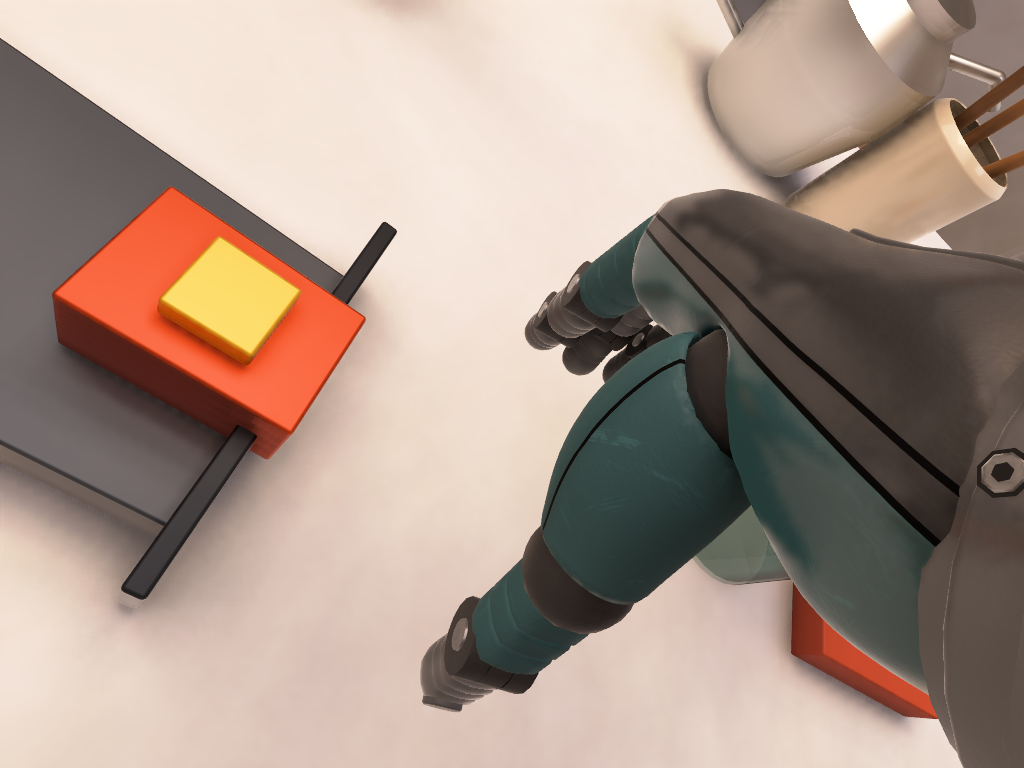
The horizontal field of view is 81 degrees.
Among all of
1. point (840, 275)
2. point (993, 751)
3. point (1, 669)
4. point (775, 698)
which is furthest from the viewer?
point (775, 698)

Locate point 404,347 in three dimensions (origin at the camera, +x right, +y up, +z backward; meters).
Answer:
(-0.071, 0.024, -0.395)

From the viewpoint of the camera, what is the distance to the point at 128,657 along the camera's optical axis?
26.4 cm

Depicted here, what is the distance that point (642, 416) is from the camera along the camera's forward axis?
0.09 m

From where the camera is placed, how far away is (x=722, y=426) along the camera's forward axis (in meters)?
0.09

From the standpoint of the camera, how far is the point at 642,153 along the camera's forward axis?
637mm

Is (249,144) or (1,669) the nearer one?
(1,669)

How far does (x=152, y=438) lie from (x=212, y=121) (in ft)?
0.73

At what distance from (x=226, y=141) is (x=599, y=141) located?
36.0cm

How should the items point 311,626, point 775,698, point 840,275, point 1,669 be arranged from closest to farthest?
point 840,275 → point 1,669 → point 311,626 → point 775,698

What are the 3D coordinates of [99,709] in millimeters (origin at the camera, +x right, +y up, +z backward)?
(-174, -137, -253)

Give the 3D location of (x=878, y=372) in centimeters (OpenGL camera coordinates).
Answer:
(3.7, 0.1, -6.1)

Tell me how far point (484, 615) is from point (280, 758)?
0.23 meters

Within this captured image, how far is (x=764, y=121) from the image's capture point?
707 millimetres

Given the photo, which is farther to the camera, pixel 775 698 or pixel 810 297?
pixel 775 698

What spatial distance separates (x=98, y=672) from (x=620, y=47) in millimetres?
734

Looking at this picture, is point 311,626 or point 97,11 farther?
point 97,11

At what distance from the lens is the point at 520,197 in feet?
1.67

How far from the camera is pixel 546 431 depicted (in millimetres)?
435

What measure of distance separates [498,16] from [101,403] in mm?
514

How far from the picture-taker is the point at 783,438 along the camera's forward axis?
0.07 m

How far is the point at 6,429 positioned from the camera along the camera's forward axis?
0.24 metres

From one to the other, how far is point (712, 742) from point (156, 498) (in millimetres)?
390
